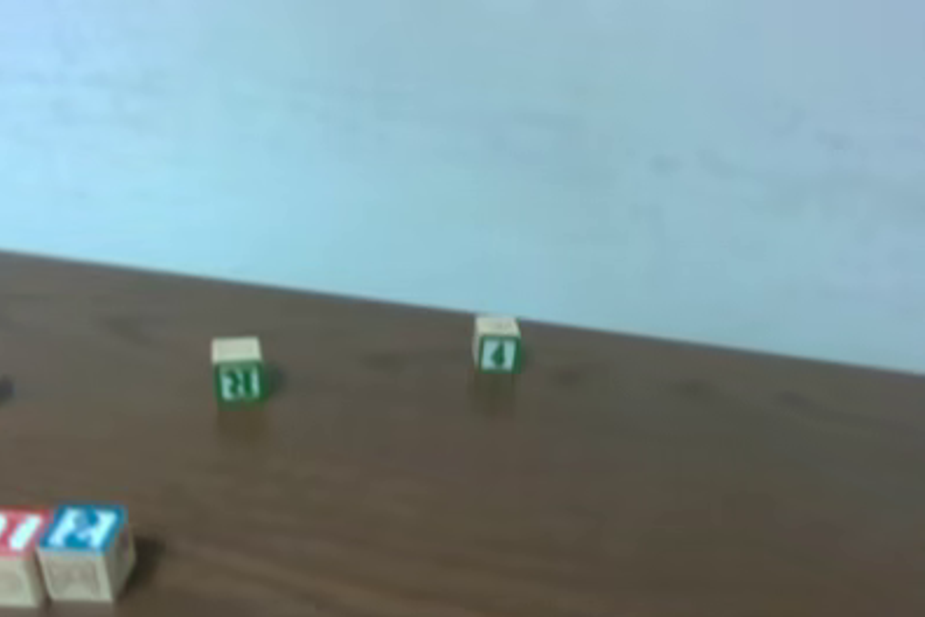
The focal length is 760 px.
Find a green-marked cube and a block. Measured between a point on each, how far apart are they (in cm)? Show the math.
Green-marked cube: pixel (239, 370), depth ≈ 46.8 cm
Block: pixel (87, 559), depth ≈ 31.8 cm
Difference in the image plane ≈ 9.1 cm
Depth difference = 46.8 - 31.8 = 15.0 cm
Total distance = √(difference in the image plane² + depth difference²) = √(9.1² + 15.0²) = 17.5 cm
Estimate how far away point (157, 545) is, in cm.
36.7
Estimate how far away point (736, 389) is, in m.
0.561
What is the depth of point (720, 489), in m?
0.450
